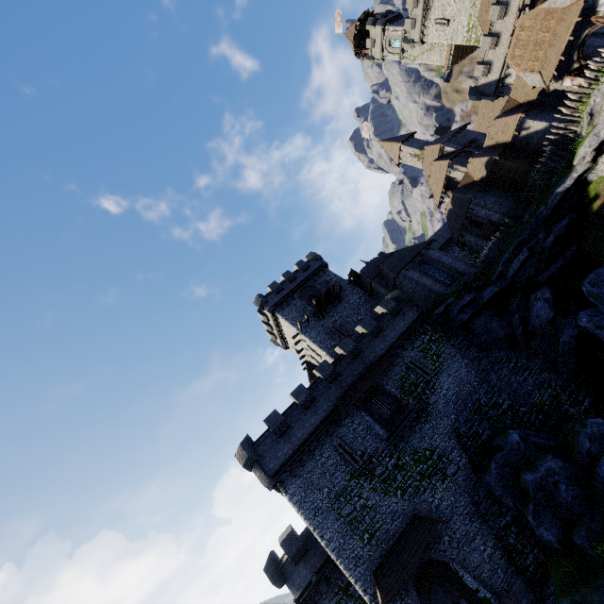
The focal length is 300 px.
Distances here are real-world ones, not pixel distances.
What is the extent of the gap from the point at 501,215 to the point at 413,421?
23955 millimetres

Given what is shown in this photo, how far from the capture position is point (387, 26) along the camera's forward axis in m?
54.9

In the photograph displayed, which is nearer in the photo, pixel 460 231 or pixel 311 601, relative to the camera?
pixel 311 601

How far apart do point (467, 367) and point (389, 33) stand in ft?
204

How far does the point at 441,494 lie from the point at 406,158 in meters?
47.9

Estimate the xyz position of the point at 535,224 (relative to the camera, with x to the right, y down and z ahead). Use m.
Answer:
(20.48, -6.83, 26.48)

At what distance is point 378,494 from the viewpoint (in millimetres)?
21156

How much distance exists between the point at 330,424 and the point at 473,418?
424 inches

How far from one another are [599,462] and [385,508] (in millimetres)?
12469

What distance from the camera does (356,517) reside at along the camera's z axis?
20.5m

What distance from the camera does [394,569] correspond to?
18.4m

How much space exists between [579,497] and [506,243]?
20614 millimetres

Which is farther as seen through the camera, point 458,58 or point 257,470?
point 458,58

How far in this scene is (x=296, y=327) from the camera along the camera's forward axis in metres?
37.2

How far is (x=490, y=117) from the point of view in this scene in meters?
52.4

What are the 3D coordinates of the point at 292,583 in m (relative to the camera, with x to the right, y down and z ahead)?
(-0.77, 22.01, 23.59)

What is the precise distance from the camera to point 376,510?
2064cm

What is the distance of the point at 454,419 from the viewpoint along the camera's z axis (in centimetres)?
2330

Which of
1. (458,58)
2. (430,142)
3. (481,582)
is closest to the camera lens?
(481,582)

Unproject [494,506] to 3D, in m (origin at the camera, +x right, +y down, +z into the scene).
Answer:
(12.30, 13.09, 19.34)

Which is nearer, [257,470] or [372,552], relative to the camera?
[372,552]

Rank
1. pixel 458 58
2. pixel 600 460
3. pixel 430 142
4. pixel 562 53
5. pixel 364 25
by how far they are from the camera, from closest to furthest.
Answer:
pixel 600 460 → pixel 562 53 → pixel 430 142 → pixel 458 58 → pixel 364 25

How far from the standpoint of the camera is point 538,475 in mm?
17406
